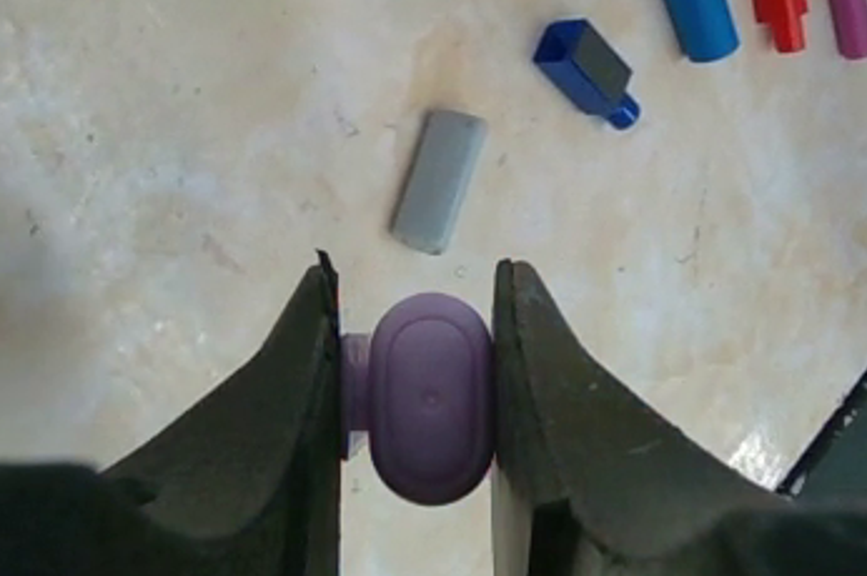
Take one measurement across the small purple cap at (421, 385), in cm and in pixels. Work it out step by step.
Physical size: about 2.3 cm
Opposite edges: (418, 294), (427, 504)
Size in the image = sqrt((427 - 418)^2 + (504 - 294)^2) = 210 px
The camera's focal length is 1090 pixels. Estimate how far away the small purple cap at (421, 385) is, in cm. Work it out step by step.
Depth = focal length * physical size / size in the image = 1090 * 2.3 / 210 = 11.9 cm
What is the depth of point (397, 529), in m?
0.236
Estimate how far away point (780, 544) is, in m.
0.037
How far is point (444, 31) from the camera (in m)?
0.244
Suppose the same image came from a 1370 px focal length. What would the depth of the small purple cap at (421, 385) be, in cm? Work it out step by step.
Depth = focal length * physical size / size in the image = 1370 * 2.3 / 210 = 15.0 cm
